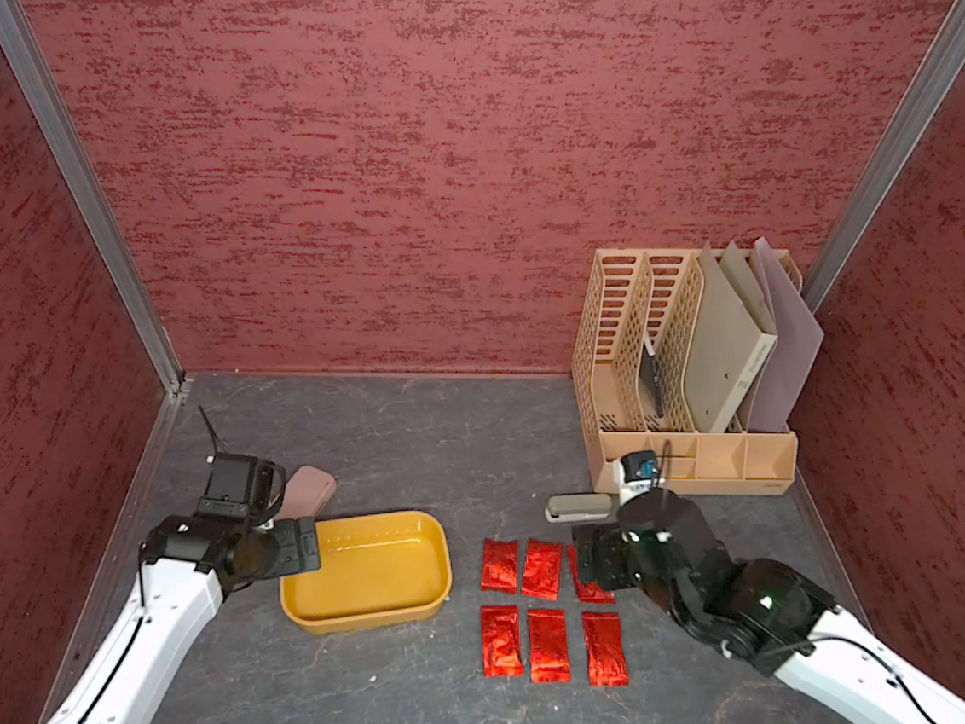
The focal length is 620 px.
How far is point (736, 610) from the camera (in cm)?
49.6
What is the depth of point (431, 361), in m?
1.251
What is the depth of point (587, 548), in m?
0.672
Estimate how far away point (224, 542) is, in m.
0.552
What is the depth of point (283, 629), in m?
0.912
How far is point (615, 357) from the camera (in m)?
1.227
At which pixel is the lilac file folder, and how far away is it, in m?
(777, 397), 1.028 m
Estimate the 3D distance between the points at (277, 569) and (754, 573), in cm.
50.3
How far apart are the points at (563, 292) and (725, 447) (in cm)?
38.8
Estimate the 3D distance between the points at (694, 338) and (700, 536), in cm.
61.5
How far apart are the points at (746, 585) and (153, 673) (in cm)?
47.8
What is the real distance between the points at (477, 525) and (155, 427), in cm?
67.2
